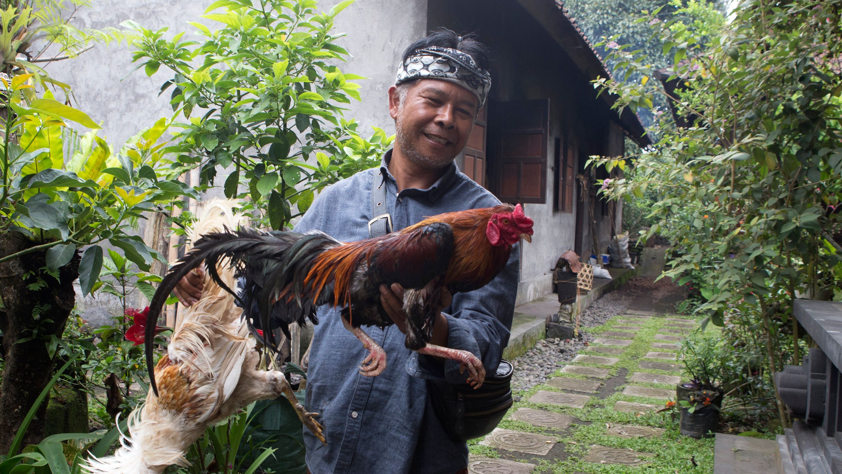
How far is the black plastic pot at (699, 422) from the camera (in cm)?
488.3
